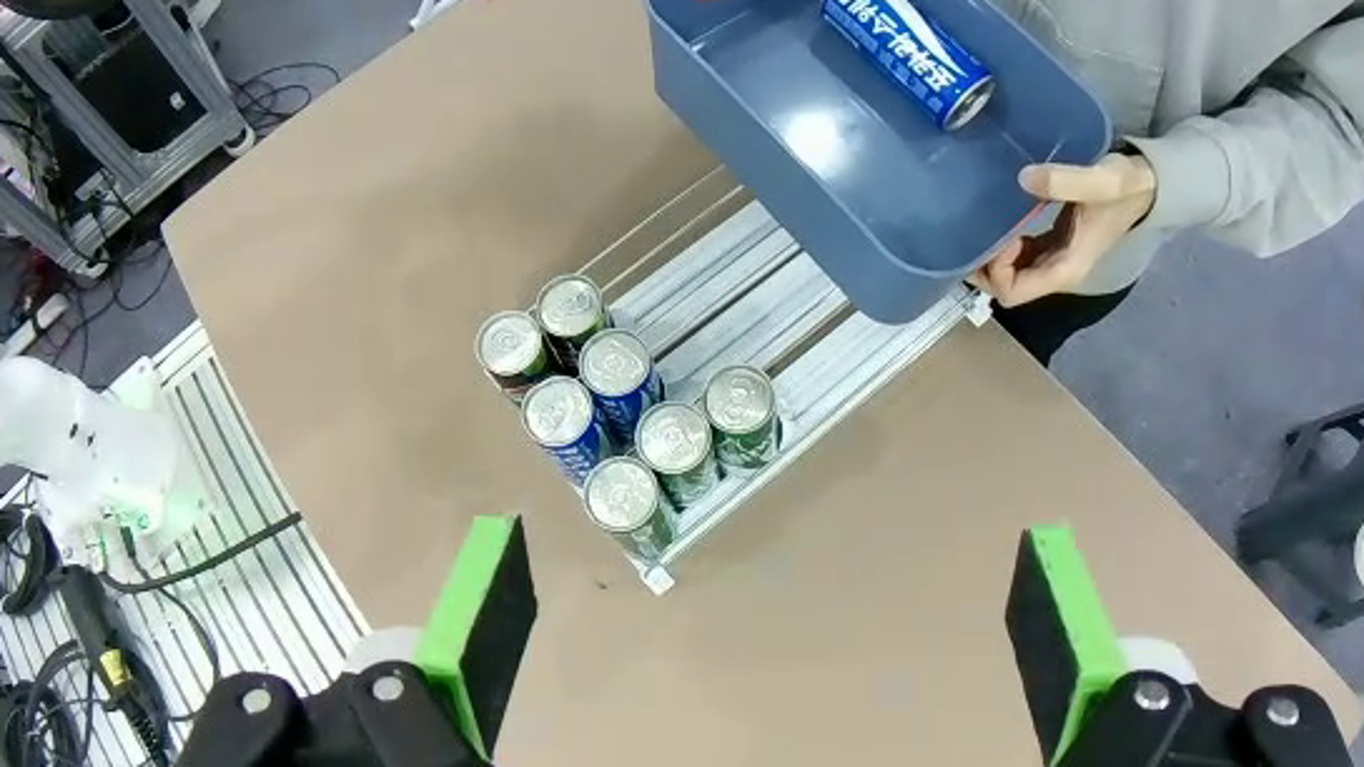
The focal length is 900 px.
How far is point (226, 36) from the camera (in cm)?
215.4
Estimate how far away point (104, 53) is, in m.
1.85
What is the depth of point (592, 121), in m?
0.90
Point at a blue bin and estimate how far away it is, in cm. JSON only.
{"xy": [896, 204], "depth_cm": 61.6}
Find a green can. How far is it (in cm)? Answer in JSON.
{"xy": [740, 399], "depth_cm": 62.2}
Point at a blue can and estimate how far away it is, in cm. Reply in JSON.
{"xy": [868, 11], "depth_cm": 60.9}
